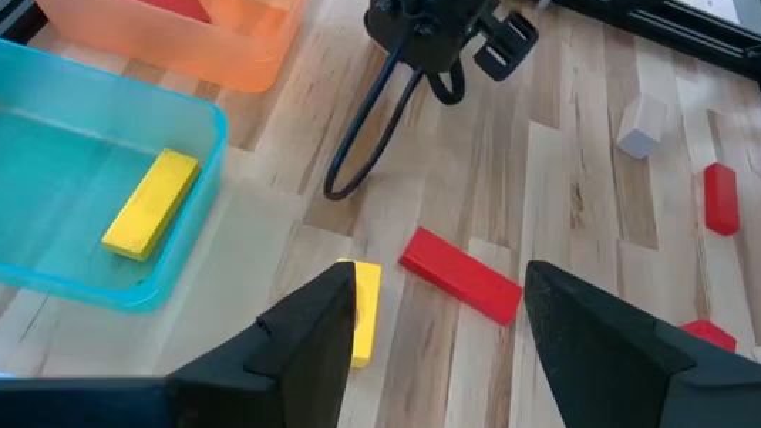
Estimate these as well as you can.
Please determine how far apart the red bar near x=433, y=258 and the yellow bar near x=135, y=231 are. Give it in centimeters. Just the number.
19.2
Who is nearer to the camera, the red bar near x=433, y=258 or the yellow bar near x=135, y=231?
yellow bar
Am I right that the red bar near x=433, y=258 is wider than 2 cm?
yes
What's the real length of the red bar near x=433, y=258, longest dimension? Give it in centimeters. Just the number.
8.9
